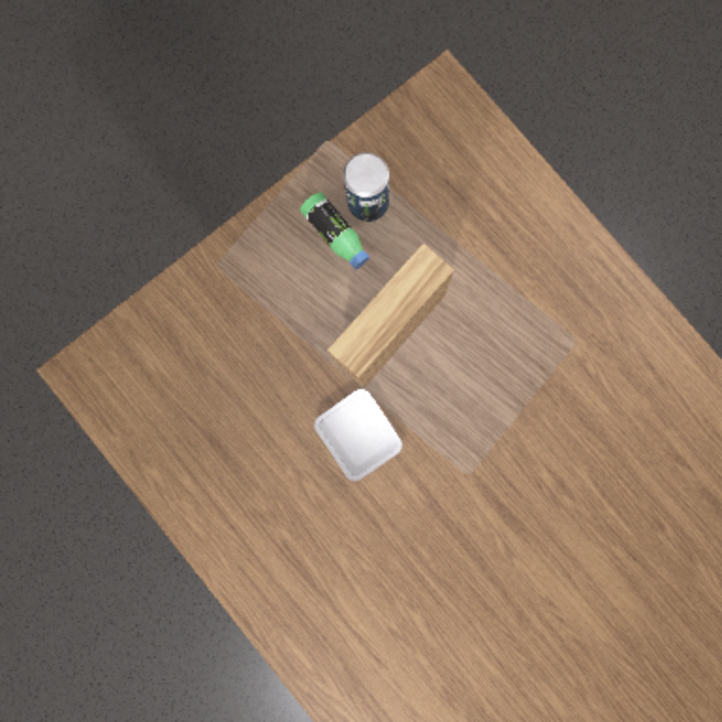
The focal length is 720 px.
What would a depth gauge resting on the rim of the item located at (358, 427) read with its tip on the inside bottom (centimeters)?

1.2

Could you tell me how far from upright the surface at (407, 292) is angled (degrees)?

90

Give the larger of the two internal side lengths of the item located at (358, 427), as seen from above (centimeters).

10.0

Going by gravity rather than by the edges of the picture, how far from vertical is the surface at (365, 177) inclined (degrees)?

90

